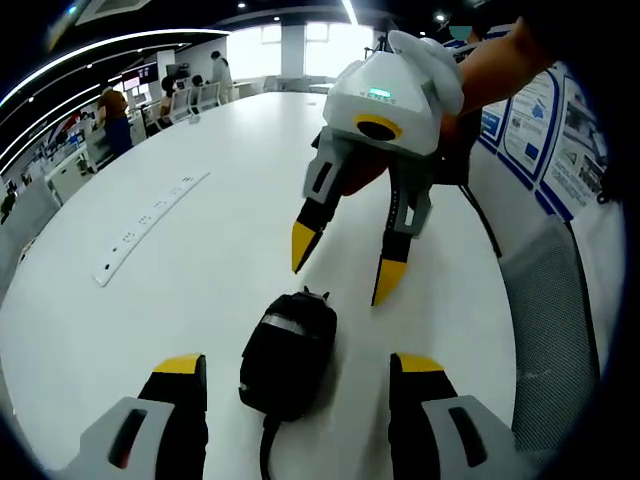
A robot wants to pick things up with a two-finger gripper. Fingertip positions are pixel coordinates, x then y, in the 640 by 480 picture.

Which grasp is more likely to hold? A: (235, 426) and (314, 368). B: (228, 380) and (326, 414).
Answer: B

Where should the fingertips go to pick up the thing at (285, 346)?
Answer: [[243, 340], [339, 375]]

